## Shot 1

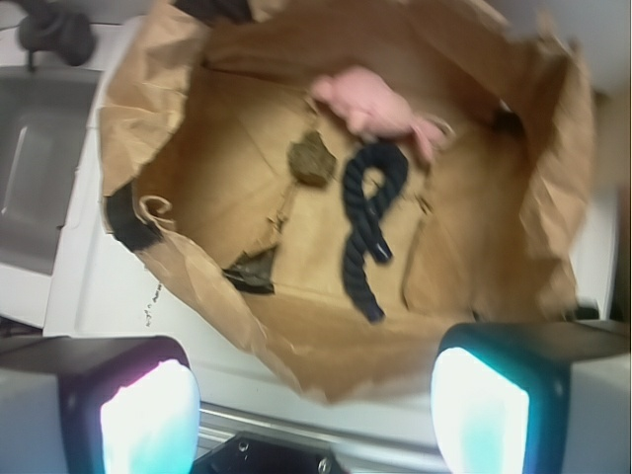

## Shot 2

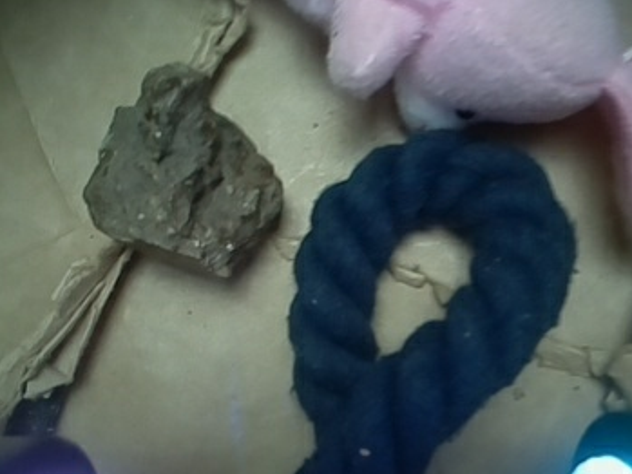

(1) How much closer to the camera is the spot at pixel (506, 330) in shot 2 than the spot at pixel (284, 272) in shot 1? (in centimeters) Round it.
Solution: 15
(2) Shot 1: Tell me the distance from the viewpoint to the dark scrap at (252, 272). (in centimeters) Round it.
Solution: 23
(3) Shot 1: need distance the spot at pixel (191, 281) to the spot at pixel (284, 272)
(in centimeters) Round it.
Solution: 12
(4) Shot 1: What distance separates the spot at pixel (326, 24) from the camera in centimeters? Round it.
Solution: 22
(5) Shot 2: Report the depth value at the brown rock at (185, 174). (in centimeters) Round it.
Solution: 10
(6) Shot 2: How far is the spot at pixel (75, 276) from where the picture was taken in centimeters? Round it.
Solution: 11
